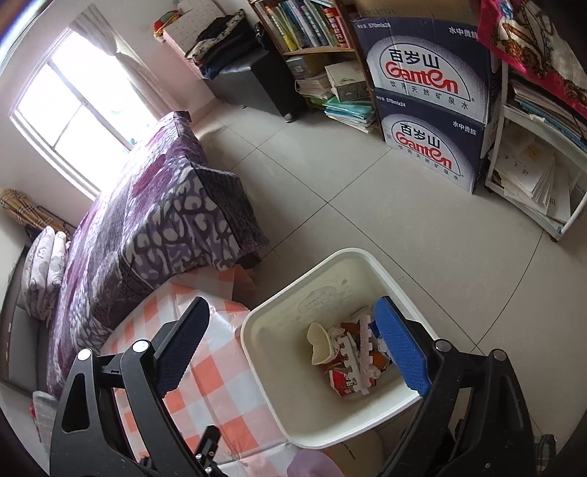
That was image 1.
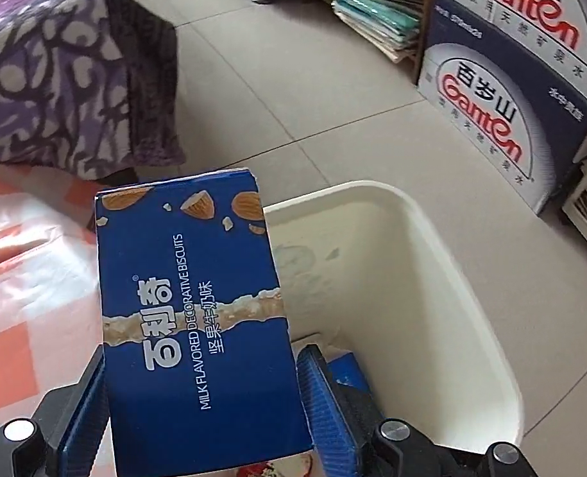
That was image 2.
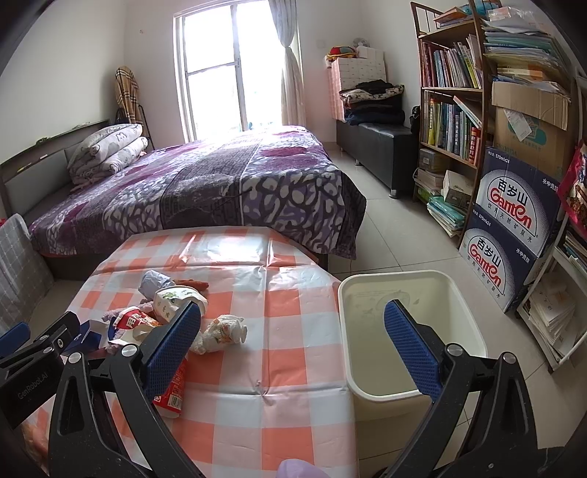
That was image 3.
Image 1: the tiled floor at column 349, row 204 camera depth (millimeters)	671
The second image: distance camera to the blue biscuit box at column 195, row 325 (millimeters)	106
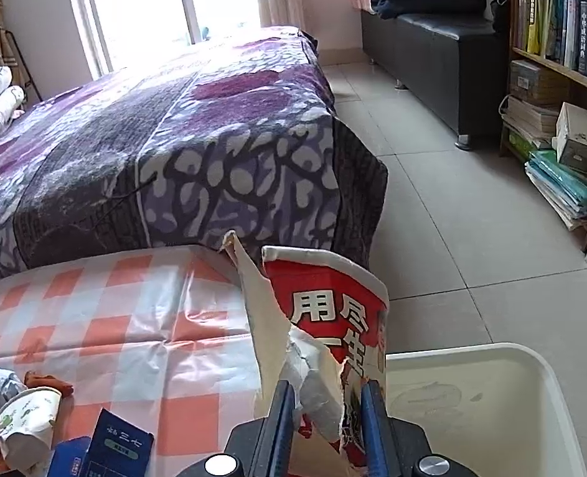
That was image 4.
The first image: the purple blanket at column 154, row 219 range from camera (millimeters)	451
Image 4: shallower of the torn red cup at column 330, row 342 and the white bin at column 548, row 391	torn red cup
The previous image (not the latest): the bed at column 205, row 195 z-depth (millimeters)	589
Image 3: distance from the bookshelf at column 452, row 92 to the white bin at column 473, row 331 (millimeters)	978
